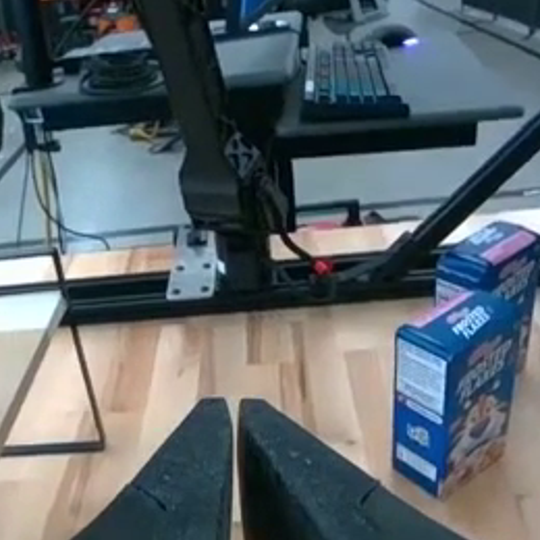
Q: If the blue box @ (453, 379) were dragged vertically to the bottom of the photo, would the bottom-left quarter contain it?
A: no
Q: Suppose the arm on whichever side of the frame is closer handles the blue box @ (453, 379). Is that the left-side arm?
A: no
